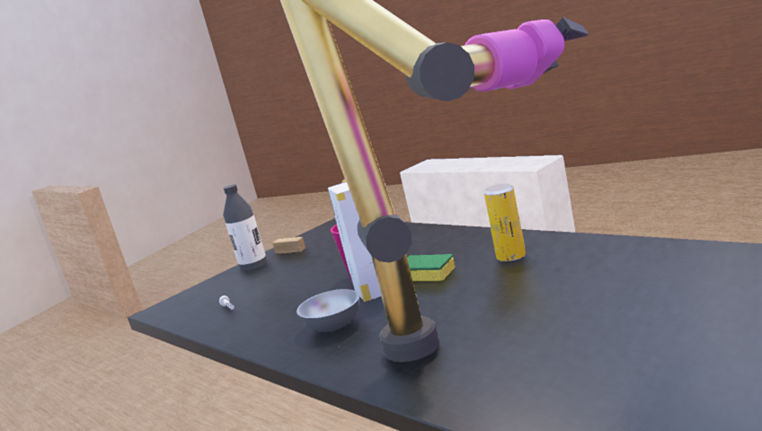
Say the depth of the block @ (288, 245). [meters]
1.548
Compared with the spot at (234, 238), is the bowl @ (327, 307) closer to the camera?
yes
Is the bottle @ (243, 230) at a shallower depth than the can @ (504, 223)?
no
Tell me how far into the scene the spot at (376, 296) sits, measured from the camera. [meters]
1.176
Which has the larger depth value, the spot at (132, 312) or the spot at (421, 278)?
spot at (132, 312)
Depth estimate for the spot at (373, 283), please. [meters]
1.169
